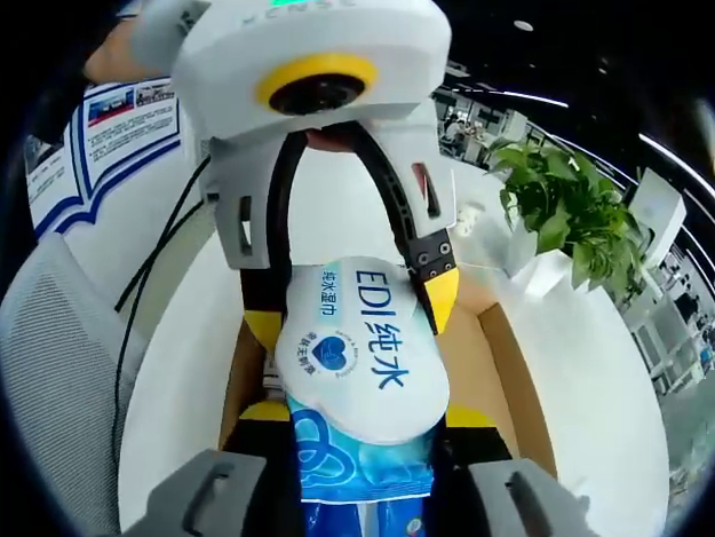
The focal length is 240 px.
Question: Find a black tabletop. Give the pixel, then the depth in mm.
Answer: I can't answer that: there isn't a black tabletop in the photo.

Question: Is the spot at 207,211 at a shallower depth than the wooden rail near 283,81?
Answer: I don't see any wooden rail in this image.

Question: Can you tell if the spot at 531,425 is closer to the camera than the spot at 363,218?
Answer: yes

Question: Point to any pack, then give the depth in mm.
Answer: 358,361, 90 mm

